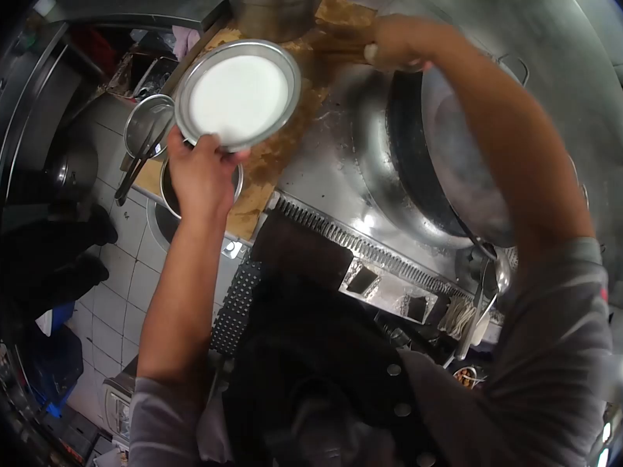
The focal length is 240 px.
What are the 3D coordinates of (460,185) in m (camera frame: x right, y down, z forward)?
(0.268, -0.086, 0.367)

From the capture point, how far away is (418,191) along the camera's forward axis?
1.419 ft

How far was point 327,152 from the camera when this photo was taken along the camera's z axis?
19.42 inches

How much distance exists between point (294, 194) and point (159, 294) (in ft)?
1.119

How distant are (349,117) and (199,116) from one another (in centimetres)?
33.5

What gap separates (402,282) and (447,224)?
171mm

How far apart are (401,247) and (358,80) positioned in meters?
0.412

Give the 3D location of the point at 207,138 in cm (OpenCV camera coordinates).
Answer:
(-11.8, -10.6, 23.7)

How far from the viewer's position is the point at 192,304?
0.235m

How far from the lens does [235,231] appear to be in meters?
0.434

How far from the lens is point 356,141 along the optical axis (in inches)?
19.64

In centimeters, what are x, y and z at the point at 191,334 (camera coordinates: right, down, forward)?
(-13.8, 11.5, 23.4)

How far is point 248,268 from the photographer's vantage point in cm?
121.0

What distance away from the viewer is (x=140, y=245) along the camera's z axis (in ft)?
3.536

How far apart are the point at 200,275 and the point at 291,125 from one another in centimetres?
31.9

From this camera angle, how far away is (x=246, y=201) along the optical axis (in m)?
0.430

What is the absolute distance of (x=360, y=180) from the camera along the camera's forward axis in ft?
1.692
